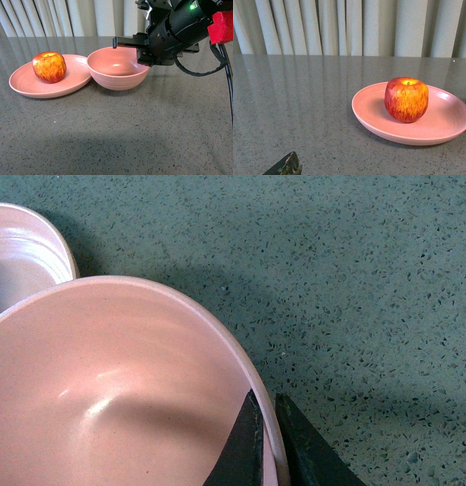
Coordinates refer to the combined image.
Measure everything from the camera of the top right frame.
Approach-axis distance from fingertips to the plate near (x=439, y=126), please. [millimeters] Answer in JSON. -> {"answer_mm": 195}
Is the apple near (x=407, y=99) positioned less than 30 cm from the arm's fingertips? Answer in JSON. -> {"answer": true}
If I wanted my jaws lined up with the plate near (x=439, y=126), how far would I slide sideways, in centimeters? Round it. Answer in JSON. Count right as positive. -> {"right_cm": 12}
